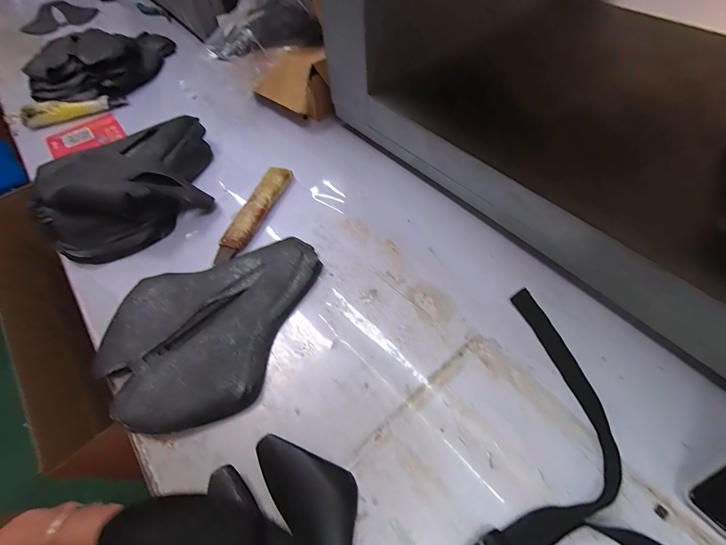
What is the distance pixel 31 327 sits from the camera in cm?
118.5

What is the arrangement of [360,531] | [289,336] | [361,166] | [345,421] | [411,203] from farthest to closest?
1. [361,166]
2. [411,203]
3. [289,336]
4. [345,421]
5. [360,531]

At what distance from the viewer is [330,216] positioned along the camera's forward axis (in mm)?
481

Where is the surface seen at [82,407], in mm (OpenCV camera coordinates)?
(-1036, 499, 1229)

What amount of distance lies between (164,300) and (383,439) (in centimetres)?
28.9

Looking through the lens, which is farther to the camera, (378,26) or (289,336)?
(378,26)

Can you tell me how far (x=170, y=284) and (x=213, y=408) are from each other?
167 mm

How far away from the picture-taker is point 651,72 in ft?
1.605

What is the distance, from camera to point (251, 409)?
1.108 ft

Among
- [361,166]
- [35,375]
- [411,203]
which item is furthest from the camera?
[35,375]

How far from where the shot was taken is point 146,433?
323 mm

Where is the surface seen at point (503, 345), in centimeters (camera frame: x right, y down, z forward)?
(15.2, 7.9, 36.2)

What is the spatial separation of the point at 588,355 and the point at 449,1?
513 mm

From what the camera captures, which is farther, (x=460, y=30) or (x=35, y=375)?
(x=35, y=375)

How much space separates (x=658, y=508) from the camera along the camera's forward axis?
27.7 cm

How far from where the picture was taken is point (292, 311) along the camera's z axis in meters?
0.396

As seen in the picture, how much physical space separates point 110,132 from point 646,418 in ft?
3.098

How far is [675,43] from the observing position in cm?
51.3

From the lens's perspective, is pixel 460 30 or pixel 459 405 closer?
pixel 459 405

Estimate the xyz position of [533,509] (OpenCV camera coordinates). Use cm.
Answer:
(14.1, 19.7, 27.6)

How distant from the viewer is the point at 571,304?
39.0cm

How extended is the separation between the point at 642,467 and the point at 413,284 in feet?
0.881

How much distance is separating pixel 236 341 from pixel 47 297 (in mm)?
1197
